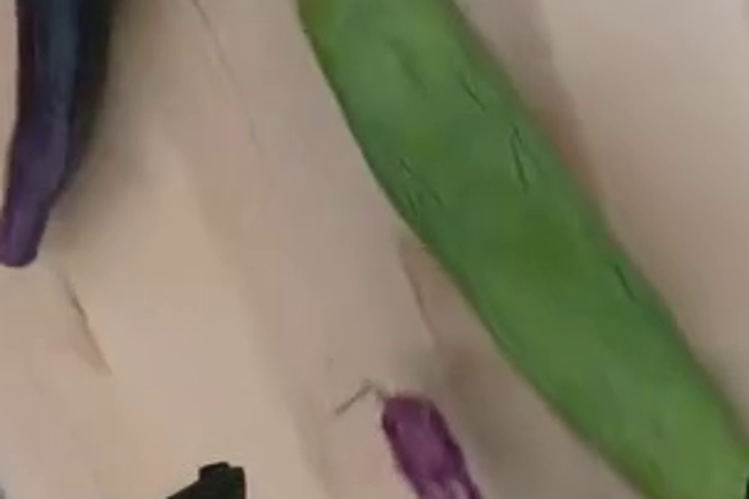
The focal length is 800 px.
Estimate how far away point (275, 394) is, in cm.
21.9
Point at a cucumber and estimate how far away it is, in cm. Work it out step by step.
Position in the image: (493, 203)
Edge pixels: (455, 281), (581, 194)
Size in the image = sqrt((581 - 455)^2 + (281 - 194)^2) = 153 px
True size ≈ 3.1 cm
Depth = focal length * true size / size in the image = 800 * 3.1 / 153 = 16.2 cm
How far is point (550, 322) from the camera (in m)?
0.168
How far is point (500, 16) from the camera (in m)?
0.182
